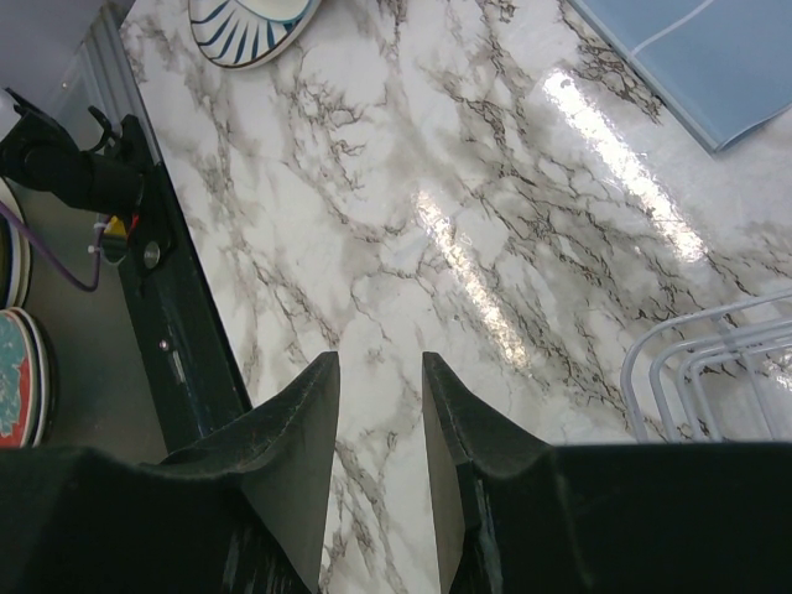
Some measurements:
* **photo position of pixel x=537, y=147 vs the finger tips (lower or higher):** higher
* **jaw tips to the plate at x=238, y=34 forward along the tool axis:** 41.6 centimeters
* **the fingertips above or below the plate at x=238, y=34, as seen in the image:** below
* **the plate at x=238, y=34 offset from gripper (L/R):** 14.7 centimeters to the left
